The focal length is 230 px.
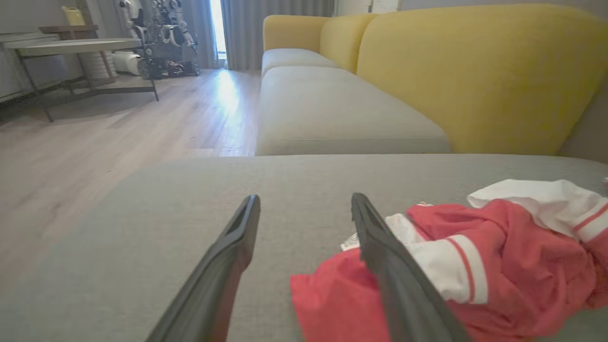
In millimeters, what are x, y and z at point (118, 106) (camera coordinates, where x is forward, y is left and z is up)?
(1777, 1462, 589)

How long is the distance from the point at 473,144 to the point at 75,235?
880mm

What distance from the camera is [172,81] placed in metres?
2.560

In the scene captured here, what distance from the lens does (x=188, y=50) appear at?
282.6cm

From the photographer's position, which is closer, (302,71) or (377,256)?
(377,256)

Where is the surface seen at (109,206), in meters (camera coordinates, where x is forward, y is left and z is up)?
(0.316, 0.273, -0.035)

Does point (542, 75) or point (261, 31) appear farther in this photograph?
point (261, 31)

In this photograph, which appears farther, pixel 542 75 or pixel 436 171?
pixel 542 75

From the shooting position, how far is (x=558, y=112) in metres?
0.583

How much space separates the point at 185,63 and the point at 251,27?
105.5cm

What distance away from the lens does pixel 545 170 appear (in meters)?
0.419

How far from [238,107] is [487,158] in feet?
5.905

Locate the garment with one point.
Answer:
(504, 271)

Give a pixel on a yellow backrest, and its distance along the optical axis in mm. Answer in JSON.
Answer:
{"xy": [475, 71], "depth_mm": 631}

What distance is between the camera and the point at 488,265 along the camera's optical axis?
0.488ft

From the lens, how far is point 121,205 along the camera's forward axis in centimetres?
31.5

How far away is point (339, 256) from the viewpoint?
0.641 feet

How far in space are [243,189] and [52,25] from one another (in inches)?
113.92

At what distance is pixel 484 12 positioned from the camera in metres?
0.635
